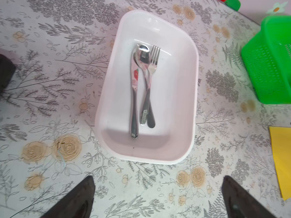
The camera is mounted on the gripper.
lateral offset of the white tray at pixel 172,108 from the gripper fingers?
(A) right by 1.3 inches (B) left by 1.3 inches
(A) right by 1.3 inches
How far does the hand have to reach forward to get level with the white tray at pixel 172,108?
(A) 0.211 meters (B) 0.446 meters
(A) 0.211 meters
